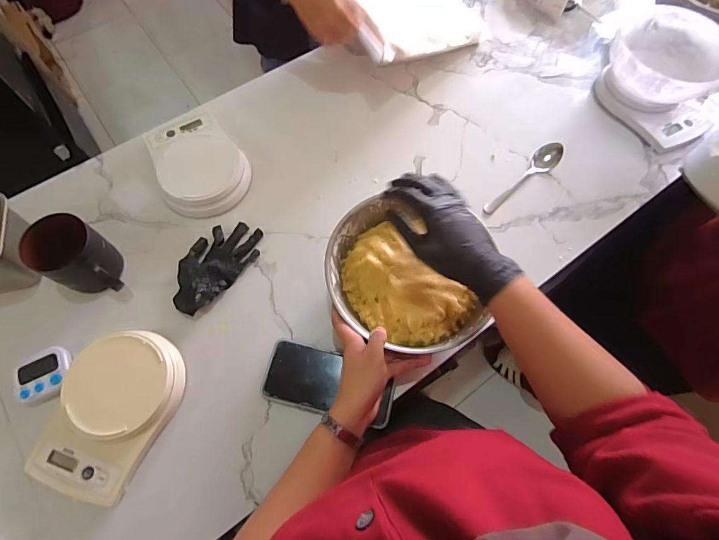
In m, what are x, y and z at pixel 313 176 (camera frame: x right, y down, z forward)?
(-0.076, -0.152, 0.643)

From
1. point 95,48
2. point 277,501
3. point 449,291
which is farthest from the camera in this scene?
point 95,48

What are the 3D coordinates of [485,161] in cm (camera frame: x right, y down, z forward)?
(20.9, -18.0, 65.4)

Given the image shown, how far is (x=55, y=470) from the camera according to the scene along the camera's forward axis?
0.457 meters

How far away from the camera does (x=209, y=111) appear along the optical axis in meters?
0.675

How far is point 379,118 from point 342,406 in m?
0.504

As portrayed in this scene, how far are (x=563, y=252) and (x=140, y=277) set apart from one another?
2.040 feet

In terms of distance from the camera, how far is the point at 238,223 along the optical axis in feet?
1.969

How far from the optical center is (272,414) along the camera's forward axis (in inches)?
19.77

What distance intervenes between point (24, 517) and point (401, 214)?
55.8 centimetres

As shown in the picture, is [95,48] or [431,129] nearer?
[431,129]

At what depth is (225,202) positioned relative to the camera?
23.63 inches

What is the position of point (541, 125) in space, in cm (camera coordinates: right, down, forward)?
(31.8, -25.2, 68.7)

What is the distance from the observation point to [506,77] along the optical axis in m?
0.730

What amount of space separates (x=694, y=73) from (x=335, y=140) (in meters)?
0.601

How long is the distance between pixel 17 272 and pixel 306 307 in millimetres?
396

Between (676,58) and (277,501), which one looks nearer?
(277,501)

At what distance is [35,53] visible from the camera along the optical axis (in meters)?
1.436

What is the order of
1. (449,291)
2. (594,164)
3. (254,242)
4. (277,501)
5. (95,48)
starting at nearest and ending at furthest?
(277,501)
(449,291)
(254,242)
(594,164)
(95,48)

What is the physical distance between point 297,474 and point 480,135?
58.3cm

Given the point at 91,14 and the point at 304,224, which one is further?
the point at 91,14

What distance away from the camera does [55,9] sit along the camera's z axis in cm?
175.3

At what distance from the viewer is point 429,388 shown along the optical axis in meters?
1.292
